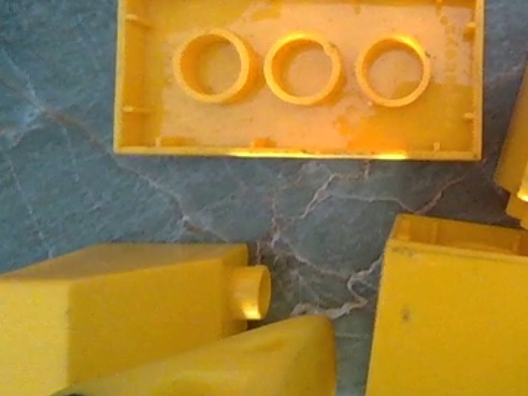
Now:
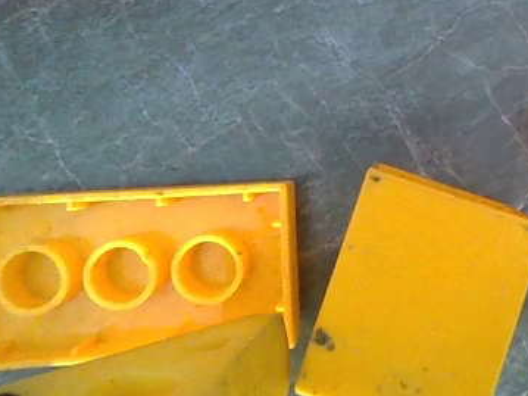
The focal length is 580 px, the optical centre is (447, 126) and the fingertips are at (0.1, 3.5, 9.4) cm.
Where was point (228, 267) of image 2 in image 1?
[414, 71]
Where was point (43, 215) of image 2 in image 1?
out of view
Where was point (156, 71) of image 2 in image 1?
out of view
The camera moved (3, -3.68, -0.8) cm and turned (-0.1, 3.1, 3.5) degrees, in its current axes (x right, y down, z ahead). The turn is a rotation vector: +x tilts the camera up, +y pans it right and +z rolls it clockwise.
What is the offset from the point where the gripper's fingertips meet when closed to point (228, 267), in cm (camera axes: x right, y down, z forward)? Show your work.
Match in image 1: (414, 71)
Lens distortion: small
With the camera's turn undone = (414, 71) rotated by (0.1, -3.1, -3.5) degrees = (379, 73)
Disparity in y = 73 − 267 = -194 px
Pixels from centre = 73 − 126 = -53 px
Depth = (focal length × move down − pixels from centre × move ahead) / disparity = (580 × (-3.68) − (-53) × (-0.8)) / (-194) = (-2134.4 − 42.4) / (-194) = -2176.8 / (-194) = 11.2 cm
Right of the camera = (x − centre x) × depth / focal length = (228 − 447) × 11.2 / 580 = -4.2 cm
Down from the camera = (y − centre y) × depth / focal length = (267 − 126) × 11.2 / 580 = 2.7 cm
Offset = (right, down, depth) − fingertips = (-4.2, 2.7, 11.2) − (0.1, 3.5, 9.4) = (-4.3, -0.8, 1.8) cm
Is that point where the fingertips would close? no
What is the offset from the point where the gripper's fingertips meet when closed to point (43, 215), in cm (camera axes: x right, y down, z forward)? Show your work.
Match in image 1: out of view, so can't triangulate
Depth ≈ 11.0 cm
Right of the camera = (x − centre x) × depth / focal length = (43 − 447) × 11.0 / 580 = -7.7 cm
Down from the camera = (y − centre y) × depth / focal length = (215 − 126) × 11.0 / 580 = 1.7 cm
Offset = (right, down, depth) − fingertips = (-7.7, 1.7, 11.0) − (0.1, 3.5, 9.4) = (-7.8, -1.8, 1.6) cm
Is that point where the fingertips would close? no
